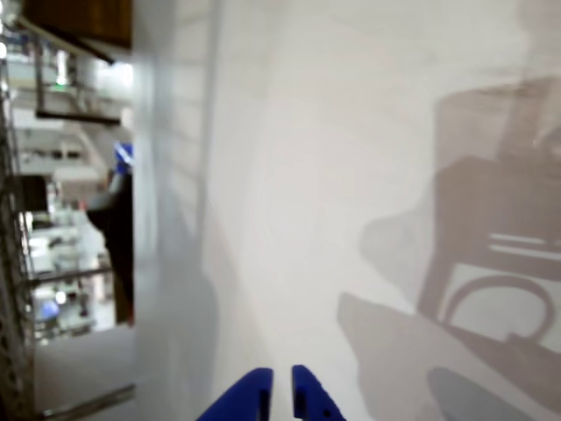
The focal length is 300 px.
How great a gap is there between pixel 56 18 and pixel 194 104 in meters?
0.23

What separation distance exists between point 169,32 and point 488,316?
0.30m

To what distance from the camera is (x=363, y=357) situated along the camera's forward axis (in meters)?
0.13

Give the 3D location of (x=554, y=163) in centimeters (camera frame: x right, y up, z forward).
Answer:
(6.5, 1.2, 7.1)

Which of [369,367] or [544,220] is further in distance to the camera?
[369,367]

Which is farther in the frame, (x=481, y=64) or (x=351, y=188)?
(x=351, y=188)

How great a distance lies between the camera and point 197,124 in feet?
0.78

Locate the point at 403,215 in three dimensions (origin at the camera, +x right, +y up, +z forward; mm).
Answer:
(43, 0, 104)

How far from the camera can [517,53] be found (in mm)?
74

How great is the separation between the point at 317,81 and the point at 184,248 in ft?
0.72

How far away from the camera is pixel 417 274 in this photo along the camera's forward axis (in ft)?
0.34

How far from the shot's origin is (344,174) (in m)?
0.12

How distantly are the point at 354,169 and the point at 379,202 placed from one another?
0.054 feet

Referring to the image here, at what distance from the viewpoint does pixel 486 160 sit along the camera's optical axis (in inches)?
3.25

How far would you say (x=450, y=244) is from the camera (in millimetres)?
93

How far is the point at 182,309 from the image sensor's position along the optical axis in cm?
32.3

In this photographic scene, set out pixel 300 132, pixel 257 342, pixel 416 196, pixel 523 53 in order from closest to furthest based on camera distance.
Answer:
pixel 523 53
pixel 416 196
pixel 300 132
pixel 257 342

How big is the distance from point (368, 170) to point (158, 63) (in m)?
0.27

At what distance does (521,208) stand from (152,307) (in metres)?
0.45

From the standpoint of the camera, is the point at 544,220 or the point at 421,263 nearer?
the point at 544,220

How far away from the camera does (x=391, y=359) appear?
11.5 centimetres

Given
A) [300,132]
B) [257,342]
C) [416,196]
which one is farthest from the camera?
[257,342]

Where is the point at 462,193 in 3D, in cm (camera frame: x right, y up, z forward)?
(5.3, 0.6, 8.8)
